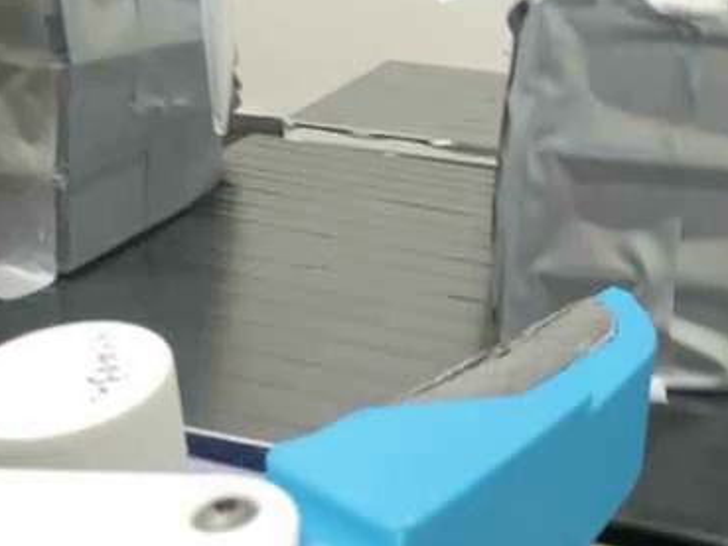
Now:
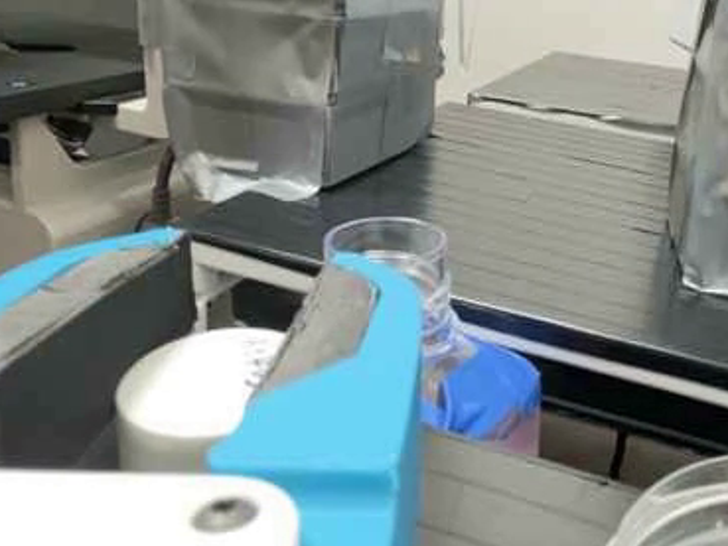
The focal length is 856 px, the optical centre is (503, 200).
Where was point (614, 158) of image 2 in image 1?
[438, 199]
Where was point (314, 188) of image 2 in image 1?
[49, 276]
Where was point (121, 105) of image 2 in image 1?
out of view
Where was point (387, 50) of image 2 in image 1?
[141, 95]
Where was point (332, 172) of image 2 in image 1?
[72, 254]
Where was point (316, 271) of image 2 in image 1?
hidden
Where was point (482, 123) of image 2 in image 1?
[292, 161]
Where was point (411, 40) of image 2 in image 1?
[177, 79]
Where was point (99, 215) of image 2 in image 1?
out of view
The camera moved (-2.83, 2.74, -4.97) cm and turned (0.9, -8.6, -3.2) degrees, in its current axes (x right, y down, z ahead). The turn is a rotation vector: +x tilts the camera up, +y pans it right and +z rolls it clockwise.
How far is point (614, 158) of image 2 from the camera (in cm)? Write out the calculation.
In image 1: (438, 199)
Lens distortion: small
With the camera's turn undone = (438, 199) rotated by (-0.9, 8.6, 3.2) degrees = (566, 212)
Disparity in y = 212 − 158 = 54 px
Pixels from centre = 212 − 200 = 12 px
Depth = (focal length × move down − pixels from centre × move ahead) / disparity = (856 × 2.74 − 12 × (-4.97)) / 54 = (2345.44 − (-59.64)) / 54 = 2405.08 / 54 = 44.5 cm
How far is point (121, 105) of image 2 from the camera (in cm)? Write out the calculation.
In image 1: out of view, so can't triangulate
Depth by eye ≈ 40.9 cm
